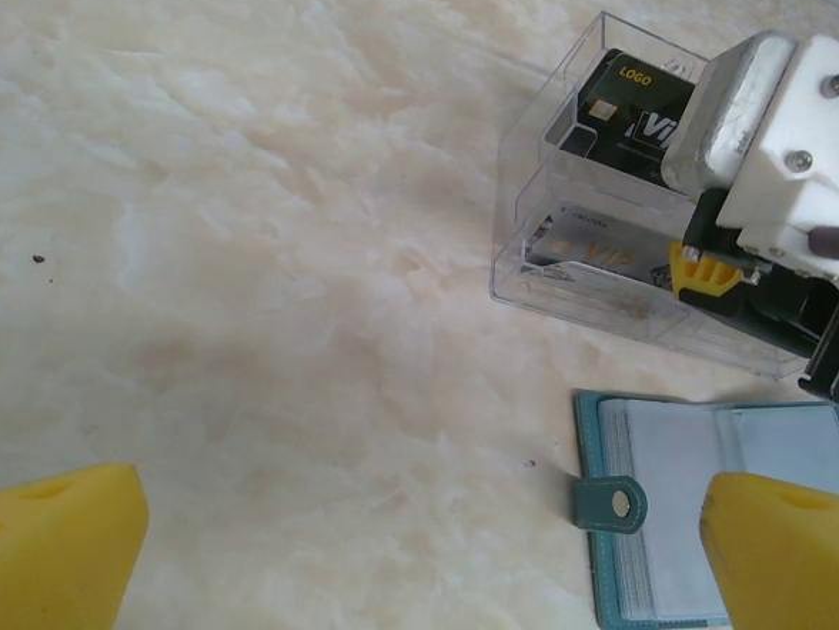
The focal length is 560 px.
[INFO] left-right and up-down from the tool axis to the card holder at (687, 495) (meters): right by 0.127, then down by 0.133
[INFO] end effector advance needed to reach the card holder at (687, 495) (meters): 0.129
